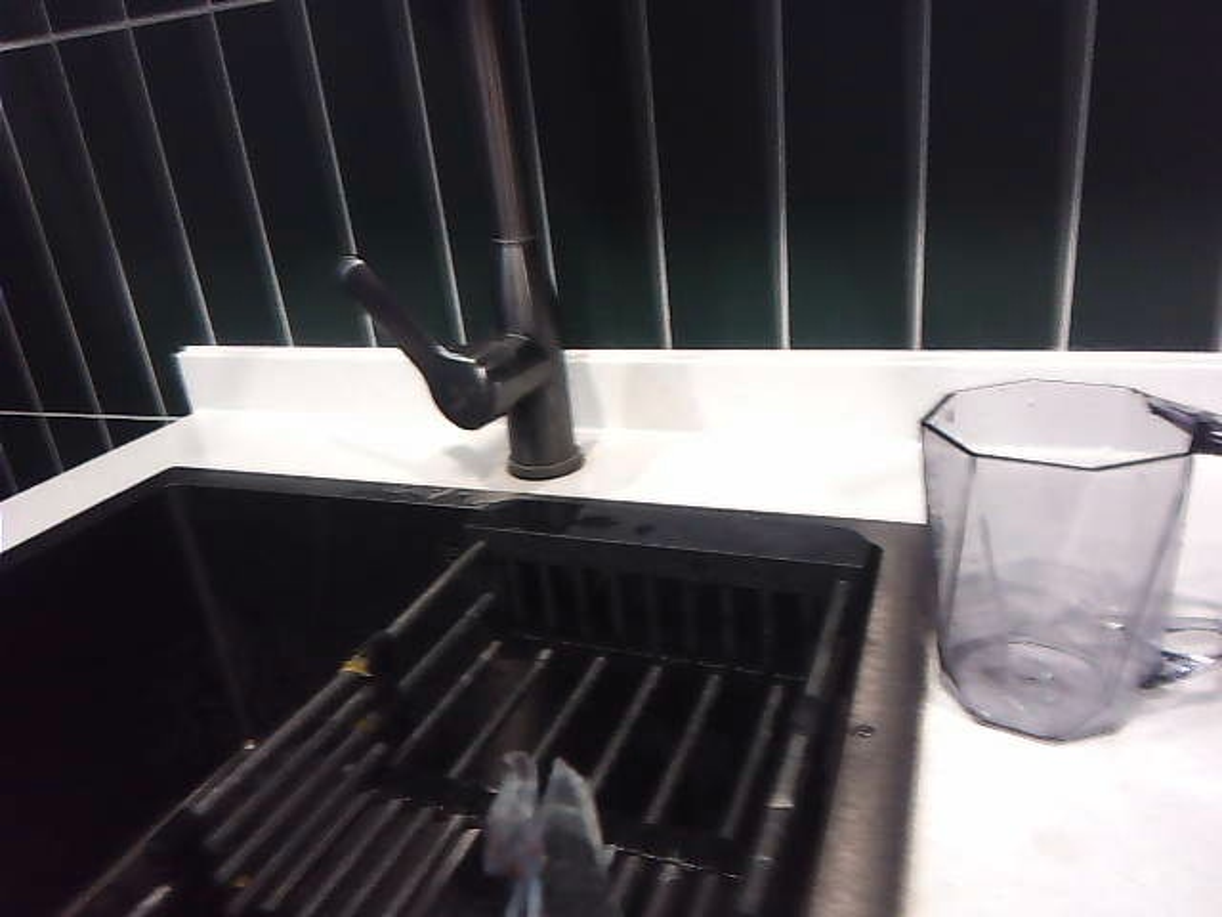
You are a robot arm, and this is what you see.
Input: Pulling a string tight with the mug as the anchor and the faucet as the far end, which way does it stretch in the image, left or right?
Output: left
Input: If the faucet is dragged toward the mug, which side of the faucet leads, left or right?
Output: right
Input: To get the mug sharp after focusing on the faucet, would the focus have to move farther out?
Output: no
